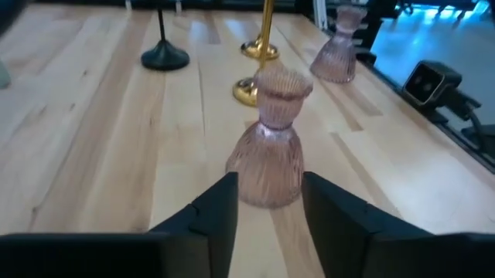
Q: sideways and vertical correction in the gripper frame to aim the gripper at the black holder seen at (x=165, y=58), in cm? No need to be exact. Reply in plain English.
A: The in-plane displacement from the gripper axis to the black holder seen at (x=165, y=58) amounts to 13 cm left and 5 cm up.
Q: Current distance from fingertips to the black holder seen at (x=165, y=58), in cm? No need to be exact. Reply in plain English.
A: About 31 cm.
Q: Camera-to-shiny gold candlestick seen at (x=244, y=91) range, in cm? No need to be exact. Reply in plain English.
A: The camera is 31 cm from the shiny gold candlestick seen at (x=244, y=91).
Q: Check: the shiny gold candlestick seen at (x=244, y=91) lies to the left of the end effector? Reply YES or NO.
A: YES
